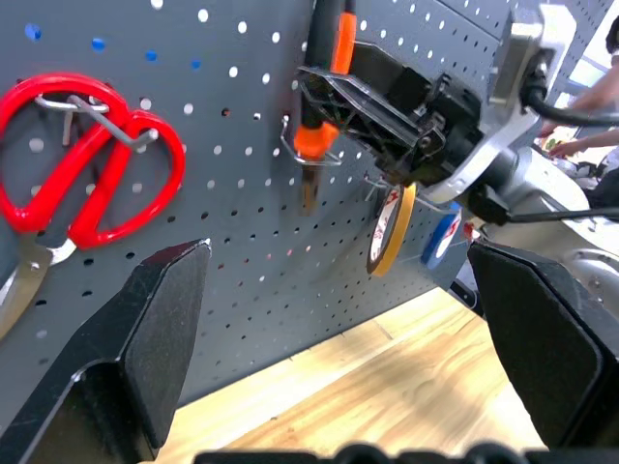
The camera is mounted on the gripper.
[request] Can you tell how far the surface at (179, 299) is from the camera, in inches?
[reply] ~3.3 in.
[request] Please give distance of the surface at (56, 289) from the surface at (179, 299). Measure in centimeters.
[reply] ~18.0 cm.
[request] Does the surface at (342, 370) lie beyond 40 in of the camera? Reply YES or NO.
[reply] NO.
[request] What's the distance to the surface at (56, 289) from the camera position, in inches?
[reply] ~8.6 in.
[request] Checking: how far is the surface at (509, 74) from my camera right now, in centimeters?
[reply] ~18.1 cm.
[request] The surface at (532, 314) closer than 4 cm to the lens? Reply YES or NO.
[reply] NO.
